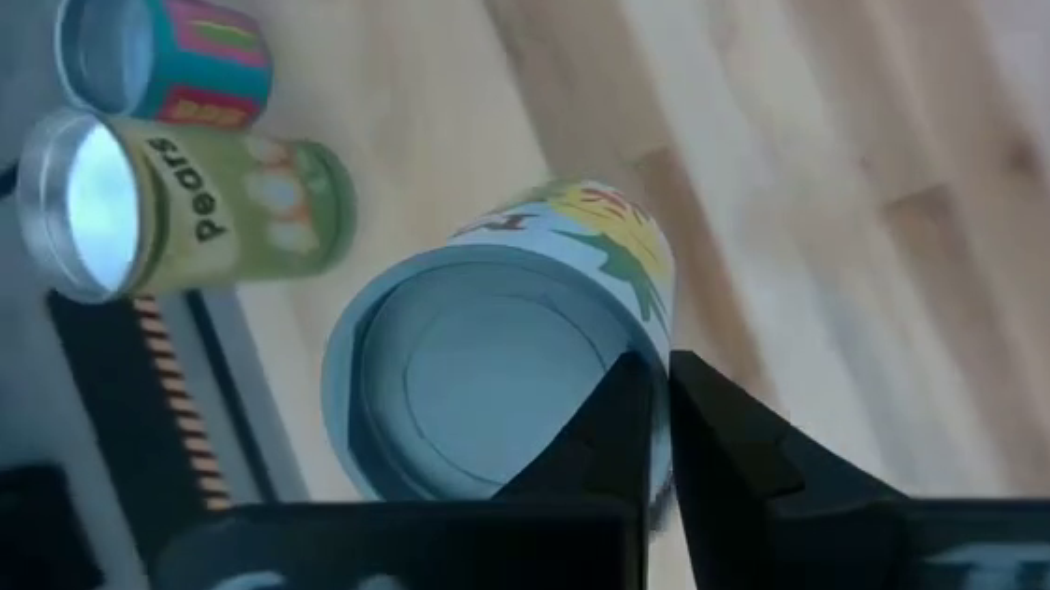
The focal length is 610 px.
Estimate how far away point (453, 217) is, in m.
0.271
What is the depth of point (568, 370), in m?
0.114
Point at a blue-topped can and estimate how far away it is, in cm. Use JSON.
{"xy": [161, 53], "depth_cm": 25.4}
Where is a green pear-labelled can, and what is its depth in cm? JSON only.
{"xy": [167, 206], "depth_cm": 20.8}
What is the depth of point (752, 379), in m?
0.380
